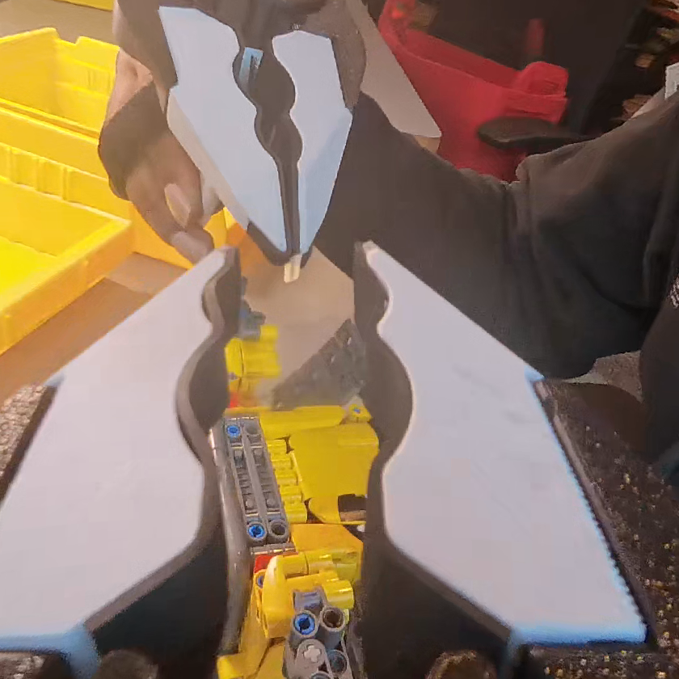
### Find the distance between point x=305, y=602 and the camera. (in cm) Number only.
18.1

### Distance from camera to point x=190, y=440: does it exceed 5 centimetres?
yes

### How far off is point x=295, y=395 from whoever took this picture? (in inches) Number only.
11.9

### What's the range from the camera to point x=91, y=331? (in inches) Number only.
17.4

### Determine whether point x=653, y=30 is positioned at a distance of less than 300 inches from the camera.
yes

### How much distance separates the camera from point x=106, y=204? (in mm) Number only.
470

